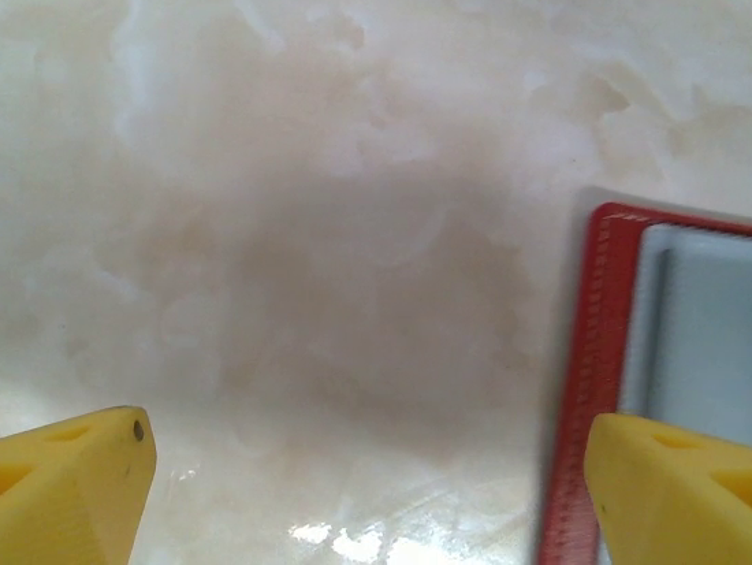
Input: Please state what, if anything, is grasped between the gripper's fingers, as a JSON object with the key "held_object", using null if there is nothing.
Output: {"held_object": null}
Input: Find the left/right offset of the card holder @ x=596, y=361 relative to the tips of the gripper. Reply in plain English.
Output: Estimate: 0.06 metres to the right.
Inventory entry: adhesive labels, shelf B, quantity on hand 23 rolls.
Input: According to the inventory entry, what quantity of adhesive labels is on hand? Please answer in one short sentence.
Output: The quantity on hand is 23 rolls.
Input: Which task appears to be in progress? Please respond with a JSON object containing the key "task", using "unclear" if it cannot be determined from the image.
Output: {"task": "unclear"}
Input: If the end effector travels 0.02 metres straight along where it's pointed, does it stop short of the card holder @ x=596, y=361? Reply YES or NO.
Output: YES
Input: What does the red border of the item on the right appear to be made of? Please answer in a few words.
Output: Leather or imitation leather
